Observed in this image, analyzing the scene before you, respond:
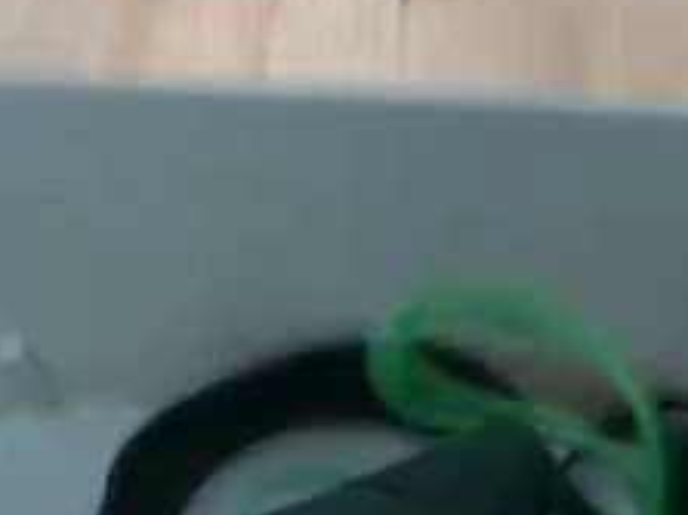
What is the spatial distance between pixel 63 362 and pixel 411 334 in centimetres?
6.5

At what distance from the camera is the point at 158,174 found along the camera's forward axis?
0.151 m

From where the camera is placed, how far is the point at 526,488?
7.7 centimetres

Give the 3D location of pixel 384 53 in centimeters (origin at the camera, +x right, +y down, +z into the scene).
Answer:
(1.1, -5.3, 26.2)

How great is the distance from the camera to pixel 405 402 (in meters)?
0.177

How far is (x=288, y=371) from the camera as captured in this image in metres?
0.180

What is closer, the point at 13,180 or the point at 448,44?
the point at 13,180

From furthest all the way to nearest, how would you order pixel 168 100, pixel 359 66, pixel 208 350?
pixel 359 66 > pixel 208 350 > pixel 168 100

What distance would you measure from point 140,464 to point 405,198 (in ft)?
0.242

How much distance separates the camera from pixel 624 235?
0.471 ft

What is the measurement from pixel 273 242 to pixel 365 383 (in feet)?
0.114

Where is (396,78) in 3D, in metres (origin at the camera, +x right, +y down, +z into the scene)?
(0.014, -0.045, 0.255)

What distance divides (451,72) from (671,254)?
121mm

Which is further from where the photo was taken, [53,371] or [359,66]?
[359,66]

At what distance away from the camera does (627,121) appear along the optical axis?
0.421 ft

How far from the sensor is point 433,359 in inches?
6.80

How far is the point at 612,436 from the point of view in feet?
0.567
